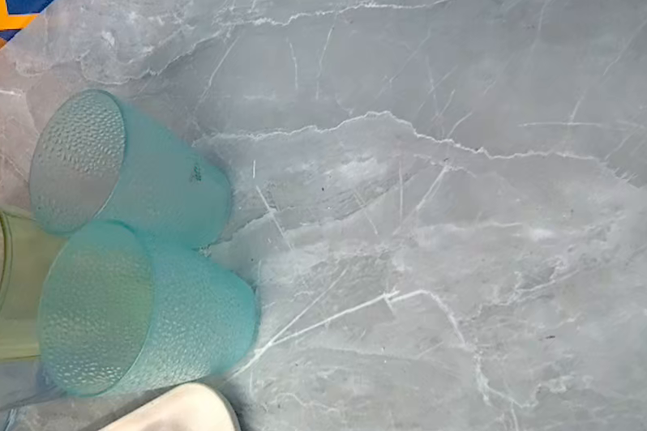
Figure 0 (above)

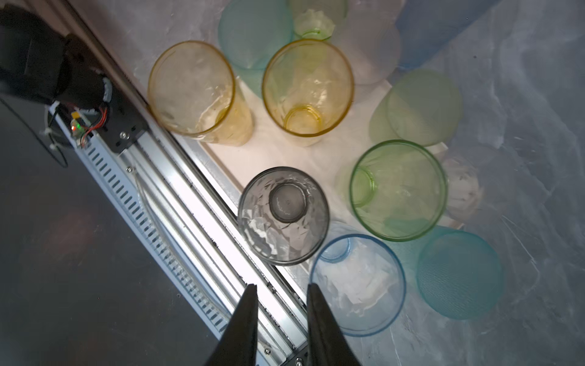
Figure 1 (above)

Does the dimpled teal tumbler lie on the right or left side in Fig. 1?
right
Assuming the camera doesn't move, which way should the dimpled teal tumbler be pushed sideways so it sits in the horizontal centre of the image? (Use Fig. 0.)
right
